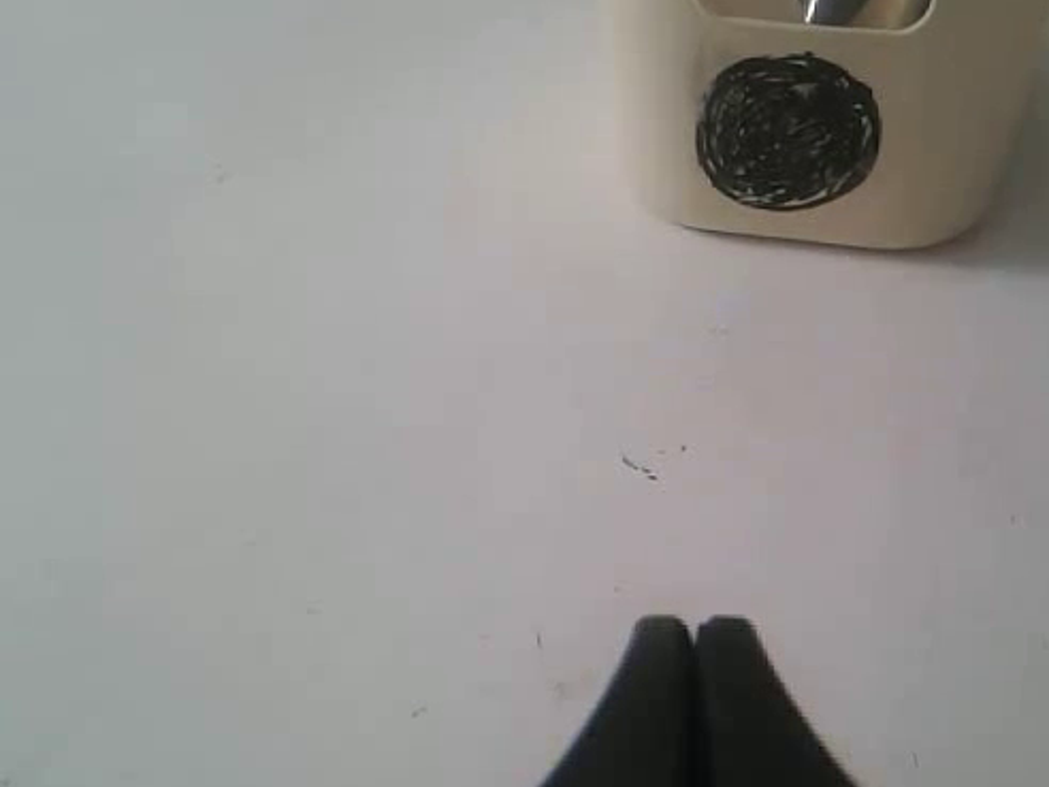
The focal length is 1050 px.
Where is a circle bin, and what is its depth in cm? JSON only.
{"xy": [770, 124], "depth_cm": 37.9}
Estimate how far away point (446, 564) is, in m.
0.30
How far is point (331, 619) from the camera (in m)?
0.29
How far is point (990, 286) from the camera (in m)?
0.41
